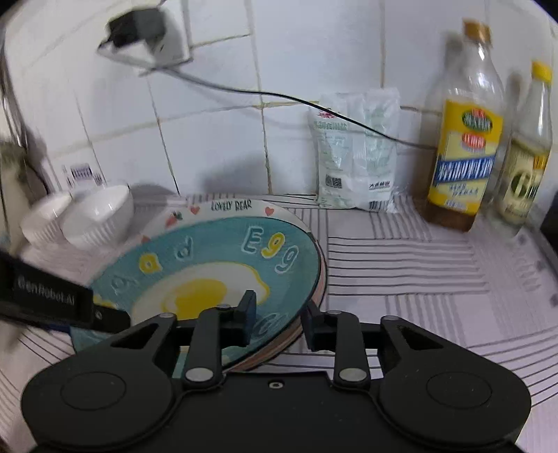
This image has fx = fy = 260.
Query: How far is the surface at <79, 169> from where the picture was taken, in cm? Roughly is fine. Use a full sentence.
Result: The distance between the lens and the surface at <79, 169> is 38 cm.
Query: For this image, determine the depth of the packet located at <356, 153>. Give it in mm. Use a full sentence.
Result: From where the picture was taken, the packet located at <356, 153> is about 270 mm away.
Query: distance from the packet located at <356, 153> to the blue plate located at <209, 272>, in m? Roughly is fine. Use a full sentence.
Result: A straight line from the packet located at <356, 153> to the blue plate located at <209, 272> would be 0.20 m long.
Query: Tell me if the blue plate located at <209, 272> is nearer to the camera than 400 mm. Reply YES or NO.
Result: YES
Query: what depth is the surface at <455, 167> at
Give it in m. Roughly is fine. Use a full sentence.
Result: The estimated depth of the surface at <455, 167> from the camera is 0.24 m.
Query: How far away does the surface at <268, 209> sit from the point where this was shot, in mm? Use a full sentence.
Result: From the viewpoint of this photo, the surface at <268, 209> is 240 mm away.
